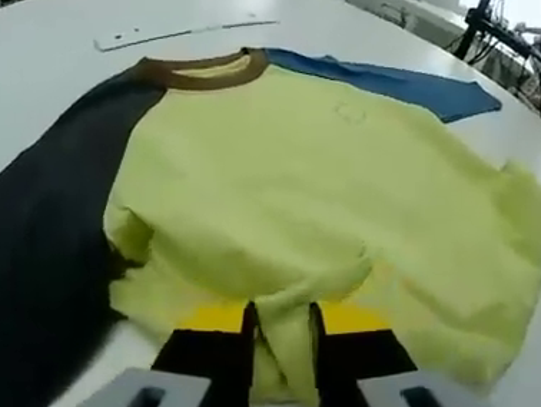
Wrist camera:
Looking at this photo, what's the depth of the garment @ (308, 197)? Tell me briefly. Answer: The garment @ (308, 197) sits about 0.179 m away.
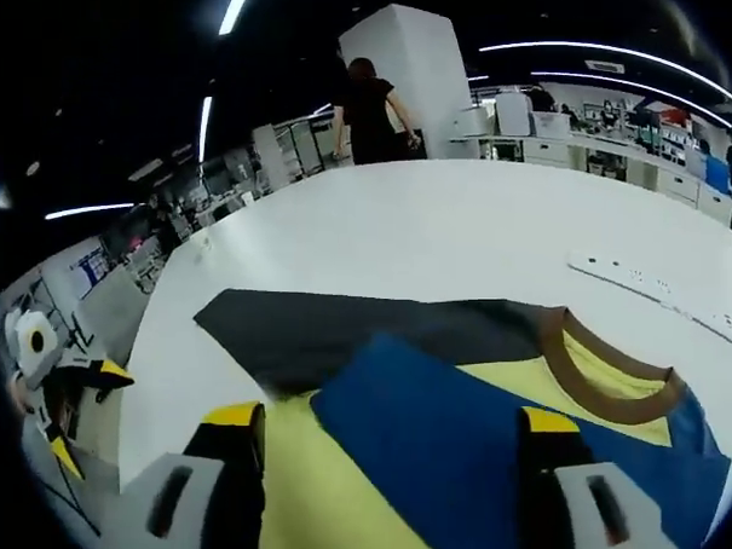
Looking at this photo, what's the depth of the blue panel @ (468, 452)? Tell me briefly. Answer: The blue panel @ (468, 452) sits about 0.106 m away.
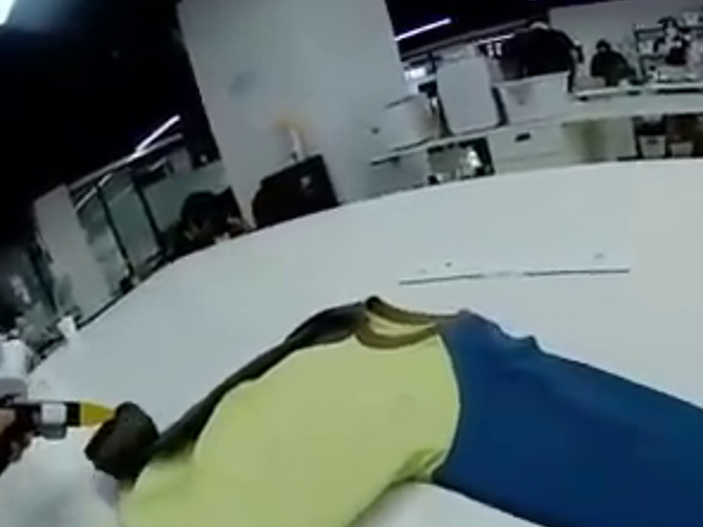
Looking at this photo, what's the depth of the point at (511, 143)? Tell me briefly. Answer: The point at (511, 143) sits about 2.319 m away.
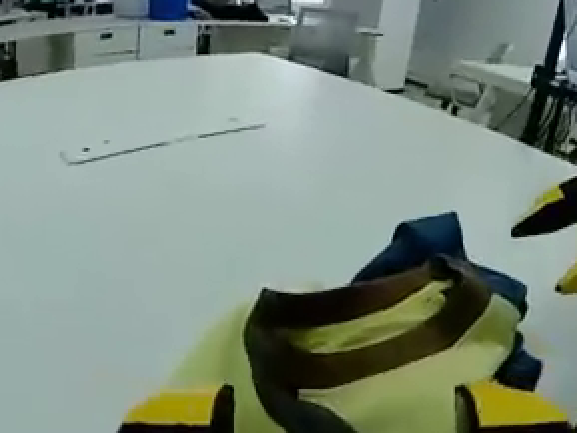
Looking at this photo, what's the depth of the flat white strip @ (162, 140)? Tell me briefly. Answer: The flat white strip @ (162, 140) sits about 0.527 m away.
